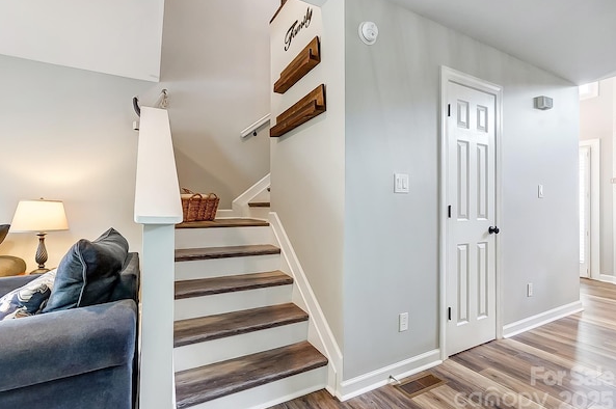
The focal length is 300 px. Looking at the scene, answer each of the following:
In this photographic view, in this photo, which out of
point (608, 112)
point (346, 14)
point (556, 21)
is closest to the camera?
point (346, 14)

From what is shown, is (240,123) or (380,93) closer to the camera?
(380,93)

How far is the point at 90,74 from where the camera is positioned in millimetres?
2879

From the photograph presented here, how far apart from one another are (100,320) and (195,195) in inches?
65.7

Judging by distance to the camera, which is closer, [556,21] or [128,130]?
[556,21]

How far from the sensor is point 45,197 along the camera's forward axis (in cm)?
273

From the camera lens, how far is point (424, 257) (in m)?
2.04

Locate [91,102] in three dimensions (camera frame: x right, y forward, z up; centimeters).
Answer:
(-208, 290, 99)

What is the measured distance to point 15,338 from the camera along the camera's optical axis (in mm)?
1019

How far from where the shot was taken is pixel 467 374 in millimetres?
1941

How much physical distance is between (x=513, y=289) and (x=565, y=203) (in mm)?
1172

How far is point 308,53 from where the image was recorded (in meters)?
1.97

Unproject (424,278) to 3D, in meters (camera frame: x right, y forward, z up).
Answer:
(0.78, 2.04, -0.50)

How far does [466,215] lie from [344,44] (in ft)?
4.96

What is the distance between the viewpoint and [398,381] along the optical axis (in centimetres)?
186

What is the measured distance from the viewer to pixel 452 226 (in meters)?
2.19

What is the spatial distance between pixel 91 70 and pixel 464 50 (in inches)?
129

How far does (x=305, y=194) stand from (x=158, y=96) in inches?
83.3

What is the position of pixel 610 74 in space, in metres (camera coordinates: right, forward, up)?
(2.87, 2.90, 1.24)

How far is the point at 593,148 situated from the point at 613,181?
1.98 feet

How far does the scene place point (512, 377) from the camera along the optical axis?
6.27 feet

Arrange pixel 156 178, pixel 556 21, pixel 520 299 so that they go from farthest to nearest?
pixel 520 299 → pixel 556 21 → pixel 156 178

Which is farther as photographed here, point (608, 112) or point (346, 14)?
point (608, 112)
